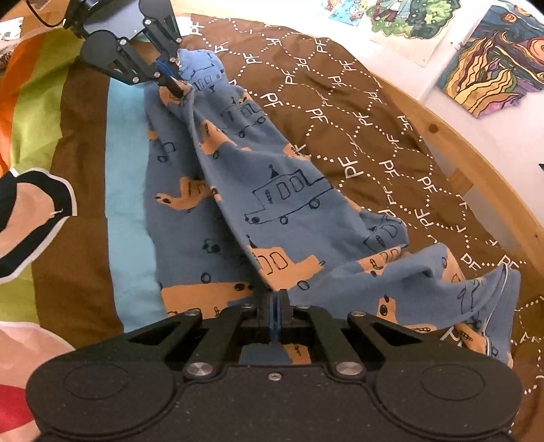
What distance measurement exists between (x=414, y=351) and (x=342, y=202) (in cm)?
19.3

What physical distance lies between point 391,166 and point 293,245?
269 mm

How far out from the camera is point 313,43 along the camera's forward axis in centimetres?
39.6

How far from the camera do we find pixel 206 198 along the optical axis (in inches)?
9.01

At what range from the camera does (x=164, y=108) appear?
0.274 meters

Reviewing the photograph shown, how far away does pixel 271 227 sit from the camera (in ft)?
0.720

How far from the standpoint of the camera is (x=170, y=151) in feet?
0.821

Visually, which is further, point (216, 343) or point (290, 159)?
point (290, 159)

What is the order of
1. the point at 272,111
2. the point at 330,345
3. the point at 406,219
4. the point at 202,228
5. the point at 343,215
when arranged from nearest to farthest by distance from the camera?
the point at 330,345 < the point at 202,228 < the point at 343,215 < the point at 406,219 < the point at 272,111

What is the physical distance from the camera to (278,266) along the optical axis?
192 mm

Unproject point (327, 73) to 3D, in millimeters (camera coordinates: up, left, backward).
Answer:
(306, -99, -405)

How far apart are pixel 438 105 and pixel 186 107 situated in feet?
1.683

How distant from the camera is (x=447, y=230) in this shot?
1.064 ft

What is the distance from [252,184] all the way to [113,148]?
0.558 feet

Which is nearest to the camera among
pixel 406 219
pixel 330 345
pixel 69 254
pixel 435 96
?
pixel 330 345

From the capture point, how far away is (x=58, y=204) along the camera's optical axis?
0.160 m

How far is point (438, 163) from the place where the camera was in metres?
0.401

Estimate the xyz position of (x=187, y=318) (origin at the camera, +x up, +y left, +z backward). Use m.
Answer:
(-0.030, 0.031, -0.084)

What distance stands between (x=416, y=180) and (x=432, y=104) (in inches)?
9.74

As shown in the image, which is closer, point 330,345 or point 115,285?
point 330,345

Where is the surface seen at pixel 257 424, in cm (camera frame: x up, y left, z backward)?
(-3.6, 0.3, -3.8)

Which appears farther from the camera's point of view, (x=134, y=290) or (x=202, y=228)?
(x=202, y=228)

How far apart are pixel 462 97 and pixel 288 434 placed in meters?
0.616
